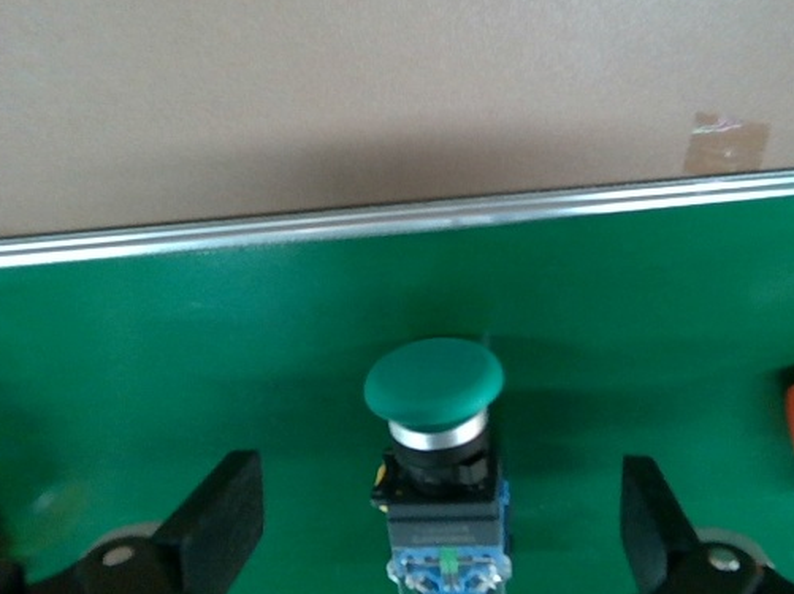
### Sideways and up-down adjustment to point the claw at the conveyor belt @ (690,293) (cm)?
7.1 centimetres right / 4.4 centimetres up

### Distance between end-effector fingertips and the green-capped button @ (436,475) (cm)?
1.2 centimetres

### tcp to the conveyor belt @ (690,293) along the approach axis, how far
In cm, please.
2.2 centimetres

